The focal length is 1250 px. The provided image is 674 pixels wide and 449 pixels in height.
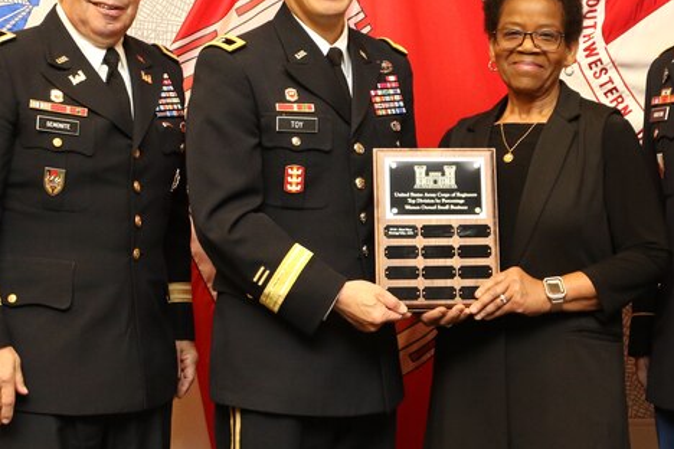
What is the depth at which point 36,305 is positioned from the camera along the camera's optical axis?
7.71ft

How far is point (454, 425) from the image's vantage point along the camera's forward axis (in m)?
2.46

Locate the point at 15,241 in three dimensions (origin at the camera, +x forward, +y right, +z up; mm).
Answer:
(2373, -602, -30)

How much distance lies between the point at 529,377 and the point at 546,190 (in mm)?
365

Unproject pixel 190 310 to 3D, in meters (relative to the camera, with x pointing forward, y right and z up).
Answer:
(2.66, -0.31, -0.18)

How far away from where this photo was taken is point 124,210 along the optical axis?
2.42 metres

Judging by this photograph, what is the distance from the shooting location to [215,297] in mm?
2713

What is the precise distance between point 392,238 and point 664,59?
2.47ft

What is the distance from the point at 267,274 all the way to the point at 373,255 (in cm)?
23

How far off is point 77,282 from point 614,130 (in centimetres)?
108

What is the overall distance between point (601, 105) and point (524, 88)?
160 millimetres

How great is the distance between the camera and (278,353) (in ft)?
7.76

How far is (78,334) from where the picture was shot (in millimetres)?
2353

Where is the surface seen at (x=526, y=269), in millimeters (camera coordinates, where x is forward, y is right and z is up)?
(2432, 369, -88)

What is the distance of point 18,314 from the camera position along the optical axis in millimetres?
2354

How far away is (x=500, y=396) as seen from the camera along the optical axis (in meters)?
2.43

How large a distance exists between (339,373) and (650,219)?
68 cm

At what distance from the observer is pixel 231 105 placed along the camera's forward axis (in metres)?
2.36
